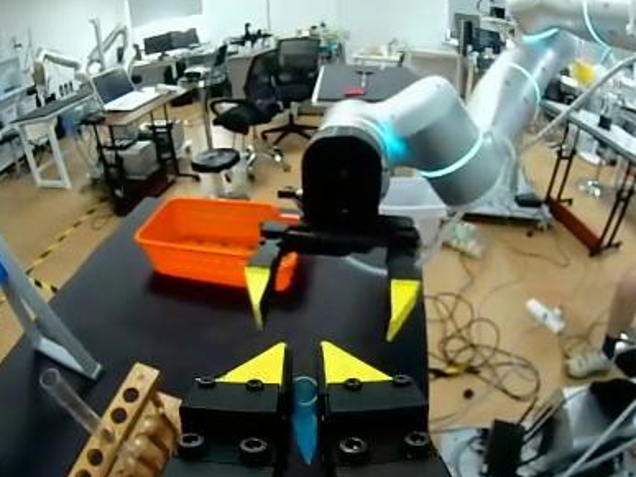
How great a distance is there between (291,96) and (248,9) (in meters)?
2.95

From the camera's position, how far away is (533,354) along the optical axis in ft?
4.20

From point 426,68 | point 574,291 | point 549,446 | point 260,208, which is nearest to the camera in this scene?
point 260,208

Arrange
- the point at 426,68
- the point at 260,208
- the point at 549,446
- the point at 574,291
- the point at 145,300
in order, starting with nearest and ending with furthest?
the point at 145,300 → the point at 260,208 → the point at 549,446 → the point at 574,291 → the point at 426,68

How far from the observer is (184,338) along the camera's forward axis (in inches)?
19.90

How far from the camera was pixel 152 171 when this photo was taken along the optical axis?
8.352 feet

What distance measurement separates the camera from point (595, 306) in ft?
4.74

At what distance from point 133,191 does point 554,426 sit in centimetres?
277.9

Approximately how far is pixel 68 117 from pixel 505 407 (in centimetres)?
551.1

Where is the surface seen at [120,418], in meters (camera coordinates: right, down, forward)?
(-0.220, 0.210, 0.314)

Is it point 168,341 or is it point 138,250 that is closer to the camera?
point 168,341

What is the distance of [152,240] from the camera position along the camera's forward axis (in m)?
0.61

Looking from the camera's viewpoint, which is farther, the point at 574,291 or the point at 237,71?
the point at 237,71

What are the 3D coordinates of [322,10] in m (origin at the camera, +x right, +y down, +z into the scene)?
(0.105, -3.222, 4.207)

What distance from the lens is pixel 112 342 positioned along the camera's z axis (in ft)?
1.58

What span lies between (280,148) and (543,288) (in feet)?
7.57

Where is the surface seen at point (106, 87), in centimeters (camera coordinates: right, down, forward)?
(-138.7, -97.2, 182.7)

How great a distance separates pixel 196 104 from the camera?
4529 mm

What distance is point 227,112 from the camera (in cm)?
217.4

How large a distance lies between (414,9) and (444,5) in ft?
1.49

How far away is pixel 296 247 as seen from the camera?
30.0 centimetres

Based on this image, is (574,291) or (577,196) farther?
(577,196)

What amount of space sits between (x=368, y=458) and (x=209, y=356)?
18.20 inches
